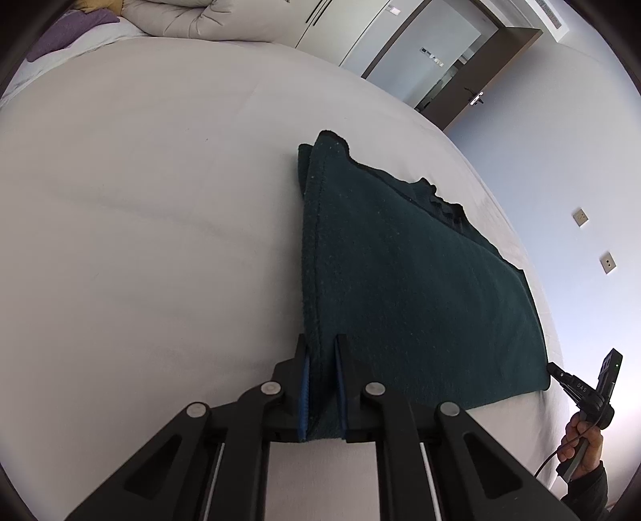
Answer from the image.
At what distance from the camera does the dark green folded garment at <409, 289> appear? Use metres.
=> 0.161 metres or so.
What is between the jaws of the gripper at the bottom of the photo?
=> The edge of the dark green cloth
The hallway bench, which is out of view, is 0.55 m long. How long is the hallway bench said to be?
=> 0.55 m
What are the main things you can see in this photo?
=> Bed, green cloth, pillows, cabinets, open door, grippers, a hand
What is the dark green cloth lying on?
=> A white bed
